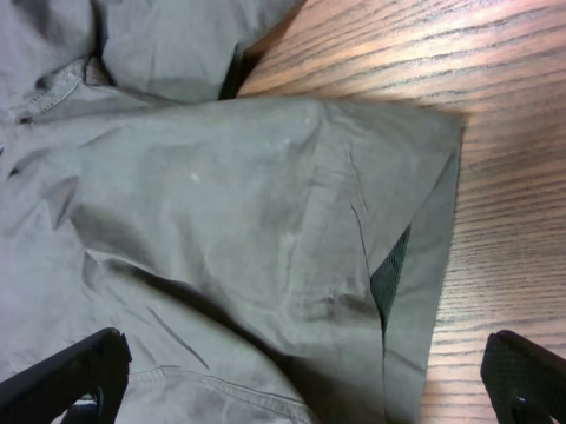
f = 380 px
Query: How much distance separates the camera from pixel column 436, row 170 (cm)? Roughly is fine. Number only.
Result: 19
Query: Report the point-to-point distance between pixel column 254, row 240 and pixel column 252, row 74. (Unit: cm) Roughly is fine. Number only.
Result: 10
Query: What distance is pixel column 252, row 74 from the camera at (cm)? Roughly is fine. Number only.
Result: 23
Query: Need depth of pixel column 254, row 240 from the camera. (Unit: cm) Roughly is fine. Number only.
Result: 25
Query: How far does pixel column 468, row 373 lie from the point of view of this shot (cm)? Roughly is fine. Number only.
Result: 23
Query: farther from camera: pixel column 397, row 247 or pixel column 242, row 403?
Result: pixel column 242, row 403
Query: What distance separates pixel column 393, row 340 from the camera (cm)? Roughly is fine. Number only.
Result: 24
